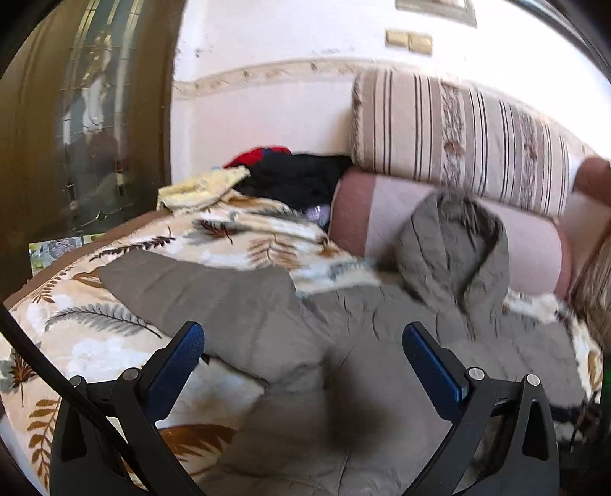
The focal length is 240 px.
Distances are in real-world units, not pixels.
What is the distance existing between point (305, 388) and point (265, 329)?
0.072 m

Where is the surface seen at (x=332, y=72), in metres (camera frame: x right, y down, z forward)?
(0.103, -0.660, 0.655)

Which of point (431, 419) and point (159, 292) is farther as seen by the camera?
point (159, 292)

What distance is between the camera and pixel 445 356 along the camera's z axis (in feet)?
0.241

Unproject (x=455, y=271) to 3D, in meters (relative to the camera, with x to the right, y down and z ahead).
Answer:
(0.325, 0.035, 0.429)

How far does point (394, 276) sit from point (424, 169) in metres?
0.289

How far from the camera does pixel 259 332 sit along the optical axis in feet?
0.732

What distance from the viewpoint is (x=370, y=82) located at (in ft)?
1.556

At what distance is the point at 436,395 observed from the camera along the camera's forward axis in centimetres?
6.7

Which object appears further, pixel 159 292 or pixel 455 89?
pixel 455 89

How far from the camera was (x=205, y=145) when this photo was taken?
94.9 cm

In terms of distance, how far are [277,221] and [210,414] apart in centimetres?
46.3

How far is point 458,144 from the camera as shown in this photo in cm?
46.0

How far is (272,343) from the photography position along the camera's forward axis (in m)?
0.217

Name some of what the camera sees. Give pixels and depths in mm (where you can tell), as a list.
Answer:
- blanket (76, 343)
- jacket (306, 343): 230 mm
- wooden glazed door (76, 134)
- bolster (535, 248)
- striped cushion (458, 134): 452 mm

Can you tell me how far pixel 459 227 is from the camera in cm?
44.6

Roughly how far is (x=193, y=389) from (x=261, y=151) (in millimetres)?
783

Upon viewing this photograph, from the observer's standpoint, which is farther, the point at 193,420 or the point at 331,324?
the point at 331,324
